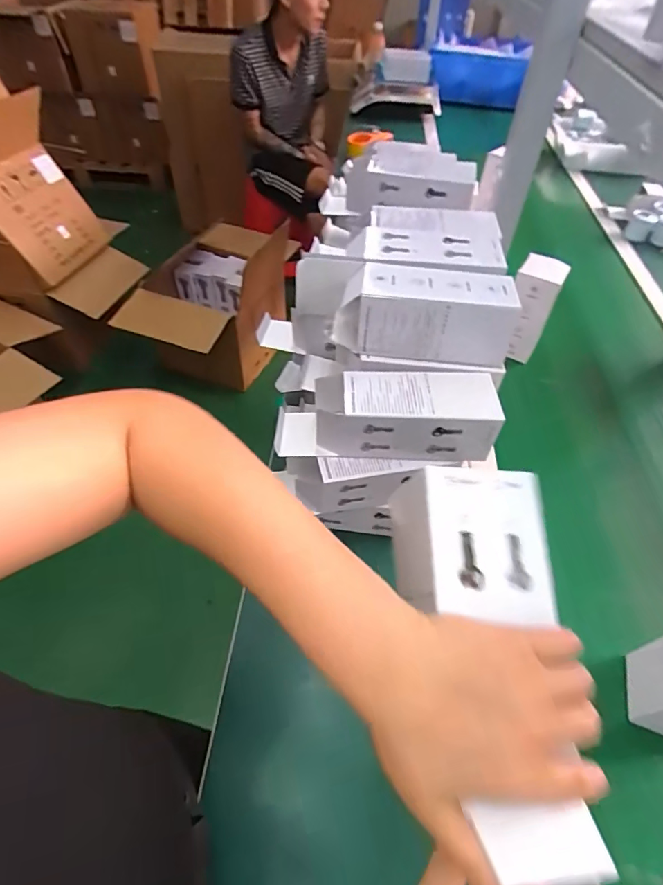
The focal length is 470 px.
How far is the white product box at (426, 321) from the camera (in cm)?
51.6
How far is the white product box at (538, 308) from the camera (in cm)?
83.9
